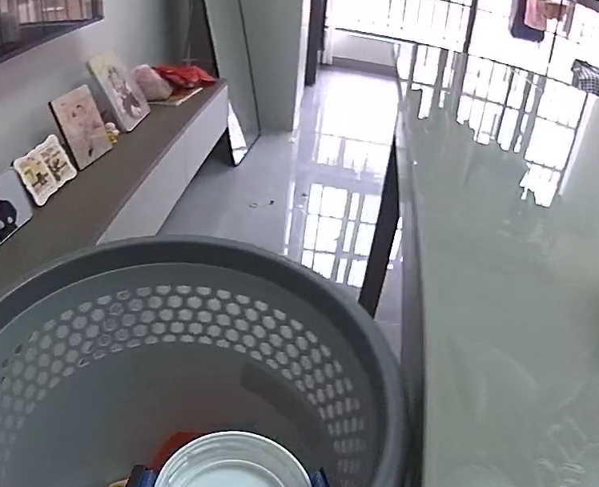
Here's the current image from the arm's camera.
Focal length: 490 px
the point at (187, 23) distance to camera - 2.0 m
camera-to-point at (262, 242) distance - 1.6 m
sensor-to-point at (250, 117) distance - 2.2 m
